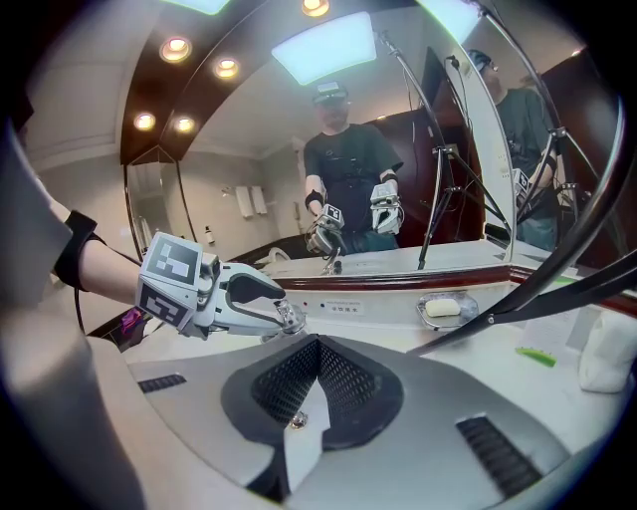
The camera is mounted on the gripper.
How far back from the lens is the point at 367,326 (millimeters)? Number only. 333
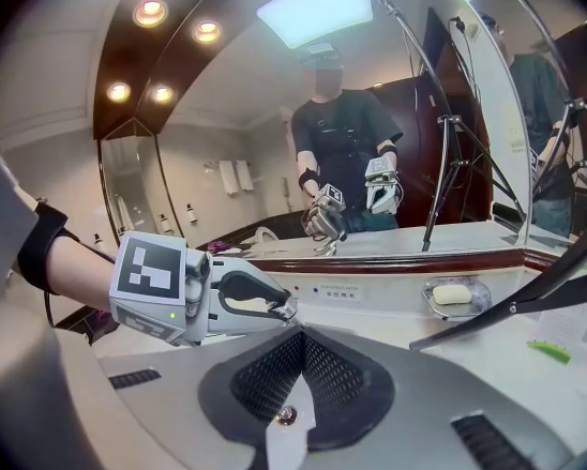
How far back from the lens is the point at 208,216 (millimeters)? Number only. 1518
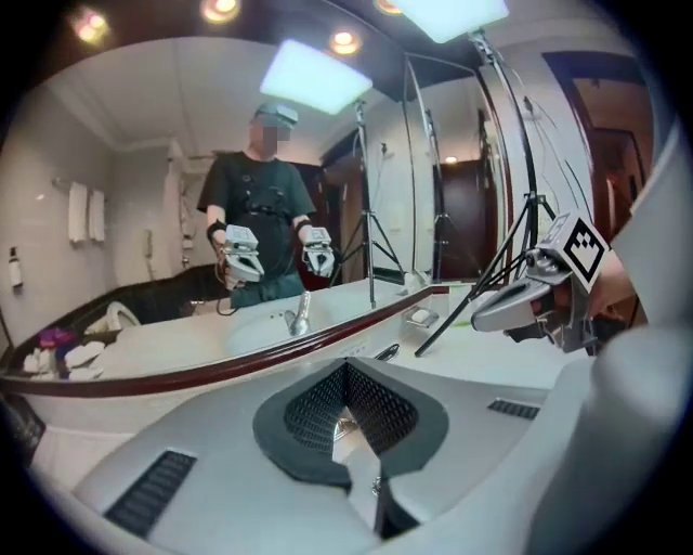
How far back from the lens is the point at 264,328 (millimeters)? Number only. 555
